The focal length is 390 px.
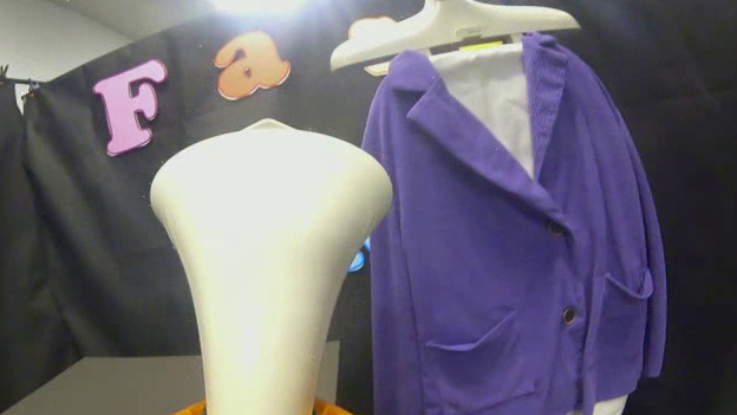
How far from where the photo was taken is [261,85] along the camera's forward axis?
104.7 centimetres

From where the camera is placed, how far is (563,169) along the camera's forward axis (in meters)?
0.437

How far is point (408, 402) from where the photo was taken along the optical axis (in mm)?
470

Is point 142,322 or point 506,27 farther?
point 142,322

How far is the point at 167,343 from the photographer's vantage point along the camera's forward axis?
966 millimetres

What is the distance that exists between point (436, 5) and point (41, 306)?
1.280 m

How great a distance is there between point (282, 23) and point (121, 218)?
84.6 centimetres

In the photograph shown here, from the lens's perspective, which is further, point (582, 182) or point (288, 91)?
point (288, 91)

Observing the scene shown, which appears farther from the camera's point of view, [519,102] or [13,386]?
[13,386]

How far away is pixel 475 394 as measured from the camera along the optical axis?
443 mm

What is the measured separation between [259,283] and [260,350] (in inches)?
0.96

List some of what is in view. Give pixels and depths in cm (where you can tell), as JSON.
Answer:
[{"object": "grey box-like table", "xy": [99, 408], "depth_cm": 36.5}, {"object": "white hanger", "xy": [450, 25]}, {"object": "purple cardigan", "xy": [508, 266], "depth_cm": 44.7}, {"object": "white garment steamer", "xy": [267, 266], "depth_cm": 11.6}]

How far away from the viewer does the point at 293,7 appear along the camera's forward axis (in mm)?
1049

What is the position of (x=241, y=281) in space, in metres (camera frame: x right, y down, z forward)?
(-0.039, 0.027, 0.114)

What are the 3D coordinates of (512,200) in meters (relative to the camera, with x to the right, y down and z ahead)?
(0.173, -0.012, 0.441)

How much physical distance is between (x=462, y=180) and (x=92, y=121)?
3.693 ft

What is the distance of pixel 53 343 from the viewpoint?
0.785 meters

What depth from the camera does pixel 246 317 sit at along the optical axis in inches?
4.34
